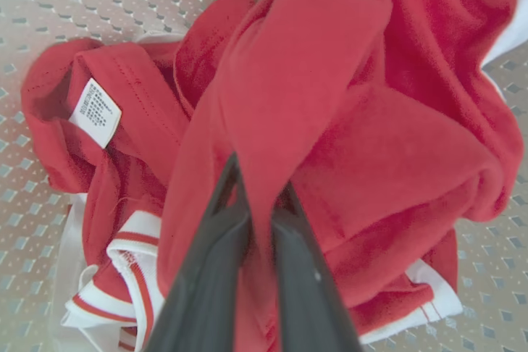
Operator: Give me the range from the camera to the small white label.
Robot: 0.188 metres.
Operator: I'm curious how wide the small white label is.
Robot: 0.026 metres.
